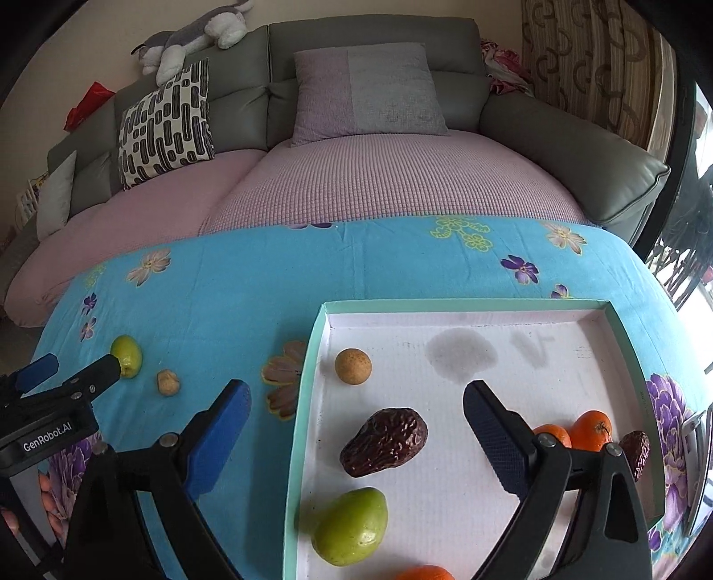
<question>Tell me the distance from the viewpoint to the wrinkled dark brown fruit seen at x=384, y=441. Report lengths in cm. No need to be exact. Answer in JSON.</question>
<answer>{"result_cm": 14}</answer>
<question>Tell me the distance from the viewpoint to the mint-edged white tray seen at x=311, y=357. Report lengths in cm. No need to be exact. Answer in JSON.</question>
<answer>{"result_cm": 19}</answer>
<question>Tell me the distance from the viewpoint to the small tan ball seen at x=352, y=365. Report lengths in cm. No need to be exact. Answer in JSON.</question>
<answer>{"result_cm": 19}</answer>
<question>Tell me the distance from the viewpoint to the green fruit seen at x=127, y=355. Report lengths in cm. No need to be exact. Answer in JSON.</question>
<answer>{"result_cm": 20}</answer>
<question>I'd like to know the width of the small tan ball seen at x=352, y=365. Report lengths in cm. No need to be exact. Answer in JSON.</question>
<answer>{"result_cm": 3}</answer>
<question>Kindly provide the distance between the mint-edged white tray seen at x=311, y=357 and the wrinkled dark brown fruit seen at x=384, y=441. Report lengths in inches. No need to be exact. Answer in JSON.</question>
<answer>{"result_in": 3}</answer>
